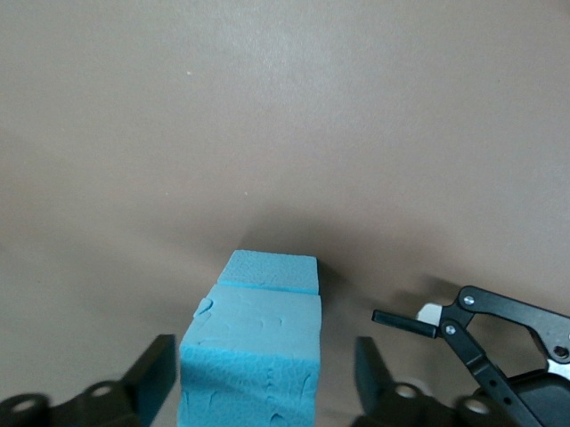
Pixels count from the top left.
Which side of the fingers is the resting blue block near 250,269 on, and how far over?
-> 1.3 centimeters left.
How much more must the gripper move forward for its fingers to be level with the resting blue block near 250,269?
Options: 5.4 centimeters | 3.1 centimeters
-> 5.4 centimeters
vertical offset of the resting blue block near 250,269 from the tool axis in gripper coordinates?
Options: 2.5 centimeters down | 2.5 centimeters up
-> 2.5 centimeters up
